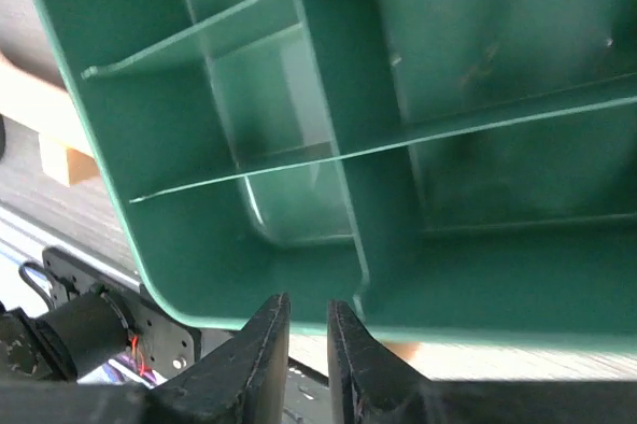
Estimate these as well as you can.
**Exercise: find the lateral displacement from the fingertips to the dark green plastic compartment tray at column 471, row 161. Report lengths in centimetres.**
Right by 7.4 cm

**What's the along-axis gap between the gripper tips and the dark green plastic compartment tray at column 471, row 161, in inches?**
Approximately 3.3 in

